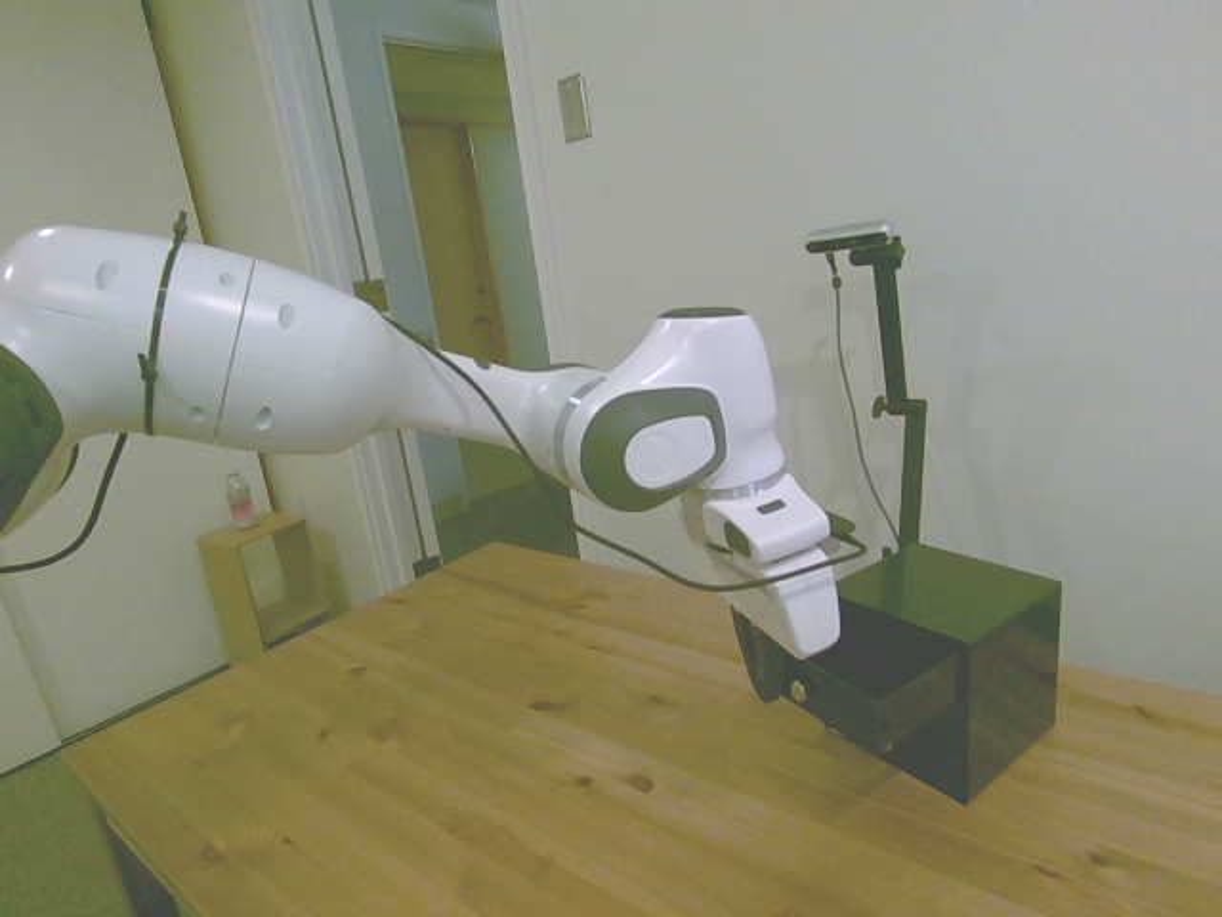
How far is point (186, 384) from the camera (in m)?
0.384
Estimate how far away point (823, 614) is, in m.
0.542
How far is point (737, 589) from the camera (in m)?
0.618
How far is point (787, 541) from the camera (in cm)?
53.2
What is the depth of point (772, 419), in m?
0.564
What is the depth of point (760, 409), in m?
0.552
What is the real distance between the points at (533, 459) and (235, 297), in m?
0.266
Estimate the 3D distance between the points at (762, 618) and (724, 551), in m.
0.059
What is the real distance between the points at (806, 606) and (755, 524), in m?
0.068
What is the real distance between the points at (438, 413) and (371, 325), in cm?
12.9
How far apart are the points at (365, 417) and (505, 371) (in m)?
0.162
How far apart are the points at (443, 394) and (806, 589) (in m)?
0.298
